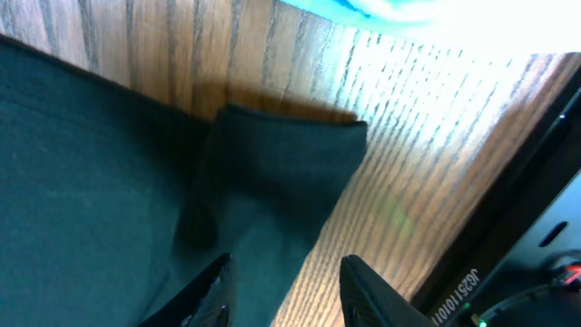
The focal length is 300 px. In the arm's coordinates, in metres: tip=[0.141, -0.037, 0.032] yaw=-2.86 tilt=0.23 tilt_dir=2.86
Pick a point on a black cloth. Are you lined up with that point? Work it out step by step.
Black cloth: pixel (123, 173)
Going straight down, the gripper lands at: (271, 199)
Gap right in the image ≈ -0.055 m
Gap up in the image ≈ 0.017 m
Image right, in the arm's axes = (cos(yaw), sin(yaw)) = (cos(-2.86), sin(-2.86)) = (-0.961, -0.278)
Image up, in the arm's axes = (-sin(yaw), cos(yaw)) = (0.278, -0.961)
Move = gap right × image right + gap up × image up = -0.055 × (-0.961, -0.278) + 0.017 × (0.278, -0.961) = (0.058, -0.001) m
Goal = tip + move = (0.141, -0.037) + (0.058, -0.001) = (0.199, -0.038) m
Distance to move = √(0.058² + (-0.001)²) = 0.058 m
Lined up (within 0.02 m)? 0.058 ≥ 0.02, so no
